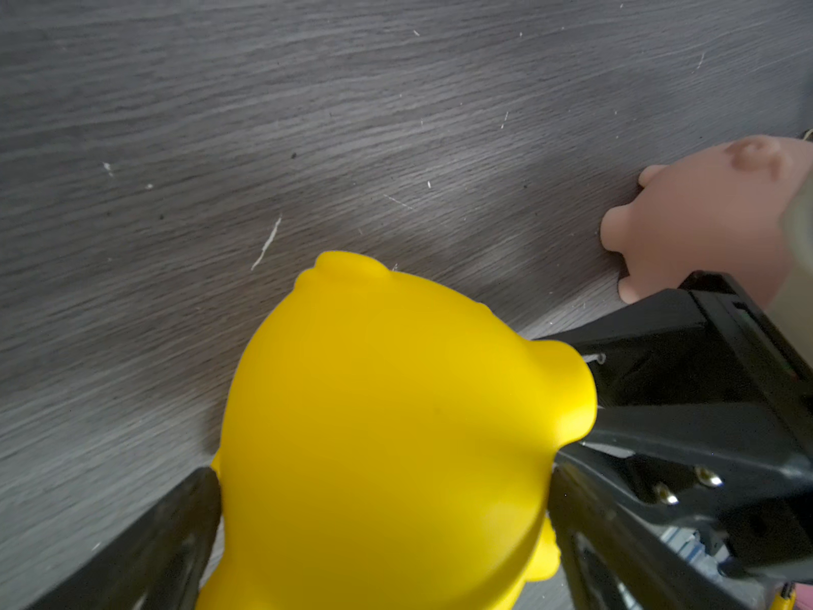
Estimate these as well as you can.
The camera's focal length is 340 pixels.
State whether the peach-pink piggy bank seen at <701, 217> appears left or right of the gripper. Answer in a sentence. The lateral correction needed for the peach-pink piggy bank seen at <701, 217> is to the right.
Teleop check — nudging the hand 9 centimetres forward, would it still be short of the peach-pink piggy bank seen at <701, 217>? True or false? true
